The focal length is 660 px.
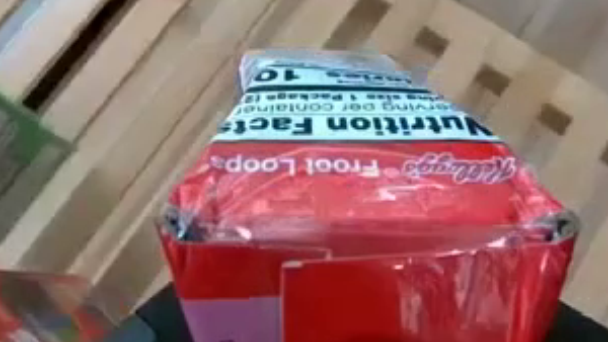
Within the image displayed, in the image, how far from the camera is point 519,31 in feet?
1.442

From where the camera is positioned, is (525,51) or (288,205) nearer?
(288,205)

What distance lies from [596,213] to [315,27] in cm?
12.4

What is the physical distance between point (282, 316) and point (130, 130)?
0.615 ft

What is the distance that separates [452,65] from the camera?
249mm

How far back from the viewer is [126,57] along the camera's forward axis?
0.800 feet

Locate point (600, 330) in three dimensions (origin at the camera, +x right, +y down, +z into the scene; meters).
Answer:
(0.032, 0.017, 0.073)

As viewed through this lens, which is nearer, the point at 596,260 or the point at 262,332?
the point at 262,332

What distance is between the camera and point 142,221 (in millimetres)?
231

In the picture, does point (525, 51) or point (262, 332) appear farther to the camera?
point (525, 51)

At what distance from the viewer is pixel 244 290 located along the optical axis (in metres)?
0.063

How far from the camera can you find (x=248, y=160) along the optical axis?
73 mm

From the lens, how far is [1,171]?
0.613 feet

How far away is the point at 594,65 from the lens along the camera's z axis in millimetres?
436

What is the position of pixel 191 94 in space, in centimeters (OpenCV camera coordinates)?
(-4.2, -2.9, 24.2)

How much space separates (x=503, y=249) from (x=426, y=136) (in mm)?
20

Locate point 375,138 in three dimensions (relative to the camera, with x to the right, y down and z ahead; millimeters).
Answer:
(8, -4, 78)

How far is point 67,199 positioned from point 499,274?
0.645 feet

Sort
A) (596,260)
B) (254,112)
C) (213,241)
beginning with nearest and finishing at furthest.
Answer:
(213,241) → (254,112) → (596,260)

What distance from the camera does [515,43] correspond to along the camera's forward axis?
0.829 ft

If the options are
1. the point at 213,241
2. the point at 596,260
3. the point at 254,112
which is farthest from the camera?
the point at 596,260

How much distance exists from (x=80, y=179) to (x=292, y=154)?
17.8 centimetres
